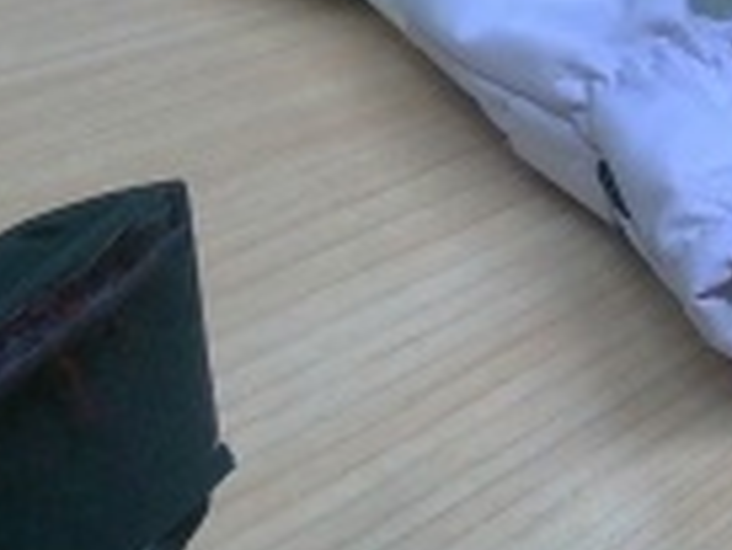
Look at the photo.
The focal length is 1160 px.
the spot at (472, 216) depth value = 21 cm.
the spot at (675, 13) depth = 20 cm.
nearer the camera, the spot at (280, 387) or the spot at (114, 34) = The spot at (280, 387).
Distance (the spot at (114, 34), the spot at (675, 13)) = 14 cm.
